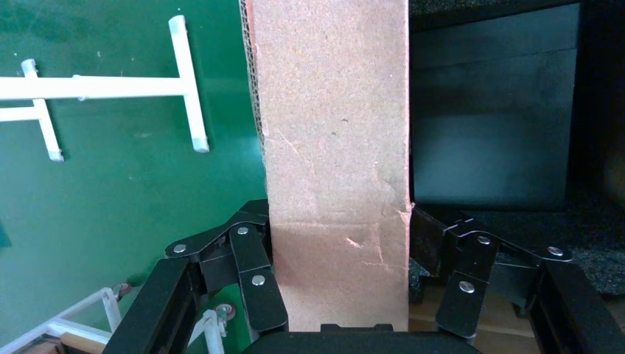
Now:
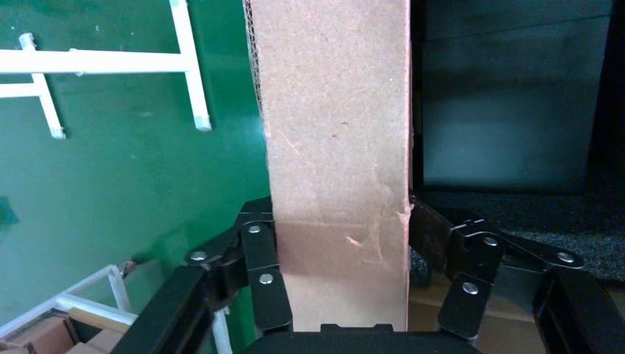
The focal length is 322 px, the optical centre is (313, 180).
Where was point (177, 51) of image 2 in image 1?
[176, 75]
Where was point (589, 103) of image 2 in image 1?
[564, 126]
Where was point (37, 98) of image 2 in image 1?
[37, 121]
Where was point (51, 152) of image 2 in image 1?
[49, 174]
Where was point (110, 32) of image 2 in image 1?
[111, 57]
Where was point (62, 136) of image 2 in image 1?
[60, 158]
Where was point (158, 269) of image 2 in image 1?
hidden
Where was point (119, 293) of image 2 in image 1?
[113, 316]
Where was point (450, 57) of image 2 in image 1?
[435, 84]
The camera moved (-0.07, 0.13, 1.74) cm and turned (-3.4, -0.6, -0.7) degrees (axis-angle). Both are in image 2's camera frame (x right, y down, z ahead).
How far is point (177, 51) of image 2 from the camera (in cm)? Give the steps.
Same point in image 1: (176, 75)
Lens distortion: small
With the camera's turn undone = (176, 75) rotated by (3.4, 0.6, 0.7) degrees = (178, 52)
Parallax in x = 178 − 177 = 1 px, too small to triangulate
Depth by eye ≈ 128.7 cm
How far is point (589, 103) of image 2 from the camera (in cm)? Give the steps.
Same point in image 1: (564, 126)
Lens distortion: small
With the camera's turn undone = (564, 126) rotated by (3.4, 0.6, 0.7) degrees = (573, 109)
Parallax in x = 573 − 589 = -16 px
Pixels from centre = 573 − 313 = 260 px
Depth = (focal length × move right − pixels from centre × move ahead) / parallax = (322 × (-0.07) − 260 × 1.74) / (-16) = (-22.54 − 452.4) / (-16) = -474.94 / (-16) = 29.7 cm
